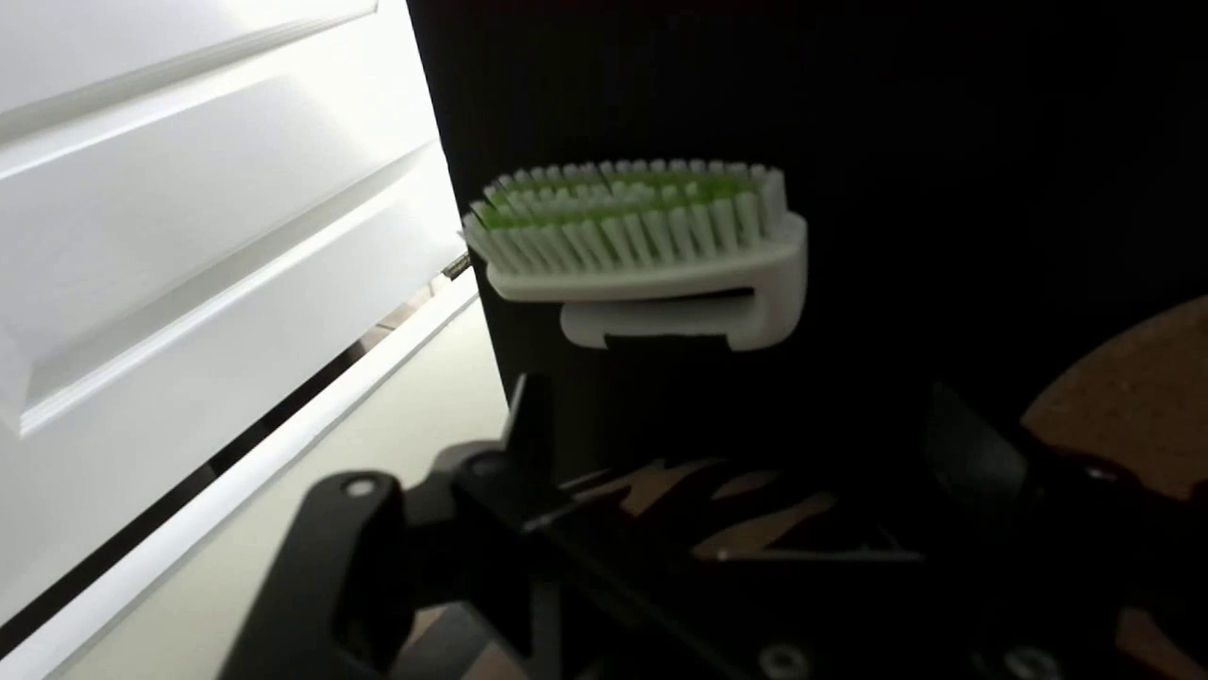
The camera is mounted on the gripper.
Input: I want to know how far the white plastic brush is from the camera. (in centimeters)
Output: about 19.7 centimetres
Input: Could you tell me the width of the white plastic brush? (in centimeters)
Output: about 5.9 centimetres
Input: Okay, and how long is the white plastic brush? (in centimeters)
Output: about 10.3 centimetres
